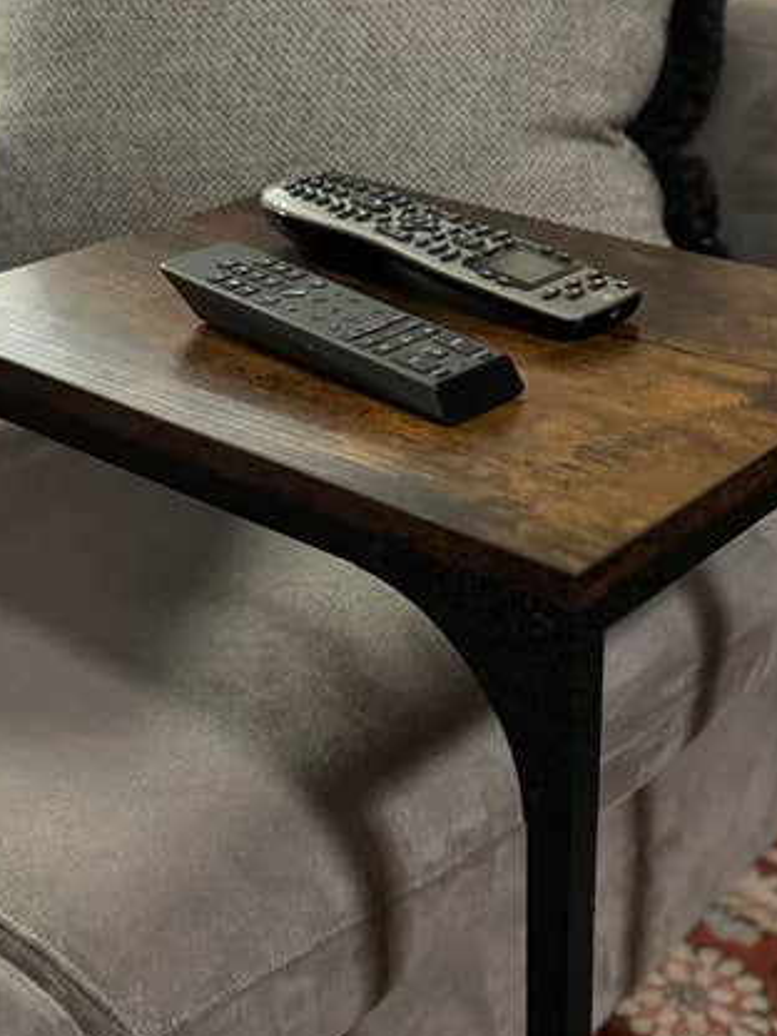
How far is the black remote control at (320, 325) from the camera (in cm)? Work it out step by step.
Edge pixels: (166, 259), (506, 405)
Actual span across the view: about 15.8 cm
Span in the image = sqrt((506 - 166)^2 + (405 - 259)^2) = 370 px
Focal length: about 1600 px
Depth = focal length * actual span / span in the image = 1600 * 15.8 / 370 = 68.3 cm
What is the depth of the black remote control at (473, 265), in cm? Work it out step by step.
Edge pixels: (272, 184), (627, 320)
Actual span across the view: about 17.6 cm
Span in the image = sqrt((627 - 272)^2 + (320 - 184)^2) = 380 px
Depth = focal length * actual span / span in the image = 1600 * 17.6 / 380 = 74.1 cm
